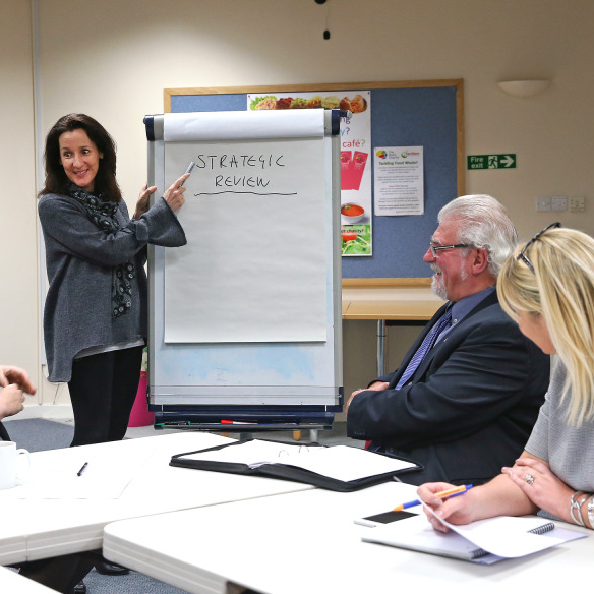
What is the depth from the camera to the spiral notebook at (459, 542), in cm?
129.9
